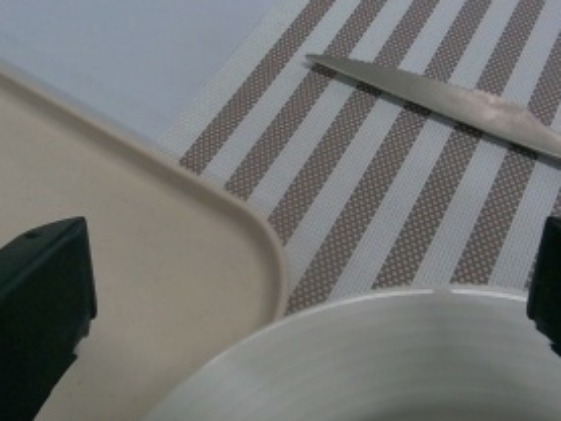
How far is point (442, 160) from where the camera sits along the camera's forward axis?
0.582 ft

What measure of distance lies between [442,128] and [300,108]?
60 mm

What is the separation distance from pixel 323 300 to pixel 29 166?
0.424ft

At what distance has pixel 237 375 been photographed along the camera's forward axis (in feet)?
0.365

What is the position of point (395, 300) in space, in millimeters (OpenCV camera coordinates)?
(31, 24, 118)

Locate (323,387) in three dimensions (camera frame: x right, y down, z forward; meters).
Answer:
(0.011, 0.045, 0.113)

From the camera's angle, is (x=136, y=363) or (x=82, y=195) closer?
(x=136, y=363)

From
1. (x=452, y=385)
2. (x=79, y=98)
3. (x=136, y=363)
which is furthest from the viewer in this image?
(x=79, y=98)

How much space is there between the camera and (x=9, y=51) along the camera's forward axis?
20.6cm

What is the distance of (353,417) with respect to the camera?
0.112 m

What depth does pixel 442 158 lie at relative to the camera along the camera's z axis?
7.01 inches

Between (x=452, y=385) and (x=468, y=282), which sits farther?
(x=468, y=282)

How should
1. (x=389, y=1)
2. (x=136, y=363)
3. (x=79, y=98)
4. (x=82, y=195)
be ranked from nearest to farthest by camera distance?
(x=136, y=363) < (x=82, y=195) < (x=79, y=98) < (x=389, y=1)

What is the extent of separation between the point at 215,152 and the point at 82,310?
0.106 meters

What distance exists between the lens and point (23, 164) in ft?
0.580

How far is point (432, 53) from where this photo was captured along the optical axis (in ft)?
0.665

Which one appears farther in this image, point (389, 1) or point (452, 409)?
point (389, 1)

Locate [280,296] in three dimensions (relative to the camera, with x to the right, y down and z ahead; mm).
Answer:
(0, 29, 147)

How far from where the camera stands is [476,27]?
210mm

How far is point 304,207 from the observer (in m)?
0.169

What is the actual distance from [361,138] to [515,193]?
0.062 meters

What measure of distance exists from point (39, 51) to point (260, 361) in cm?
18.4

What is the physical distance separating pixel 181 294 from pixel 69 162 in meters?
0.075
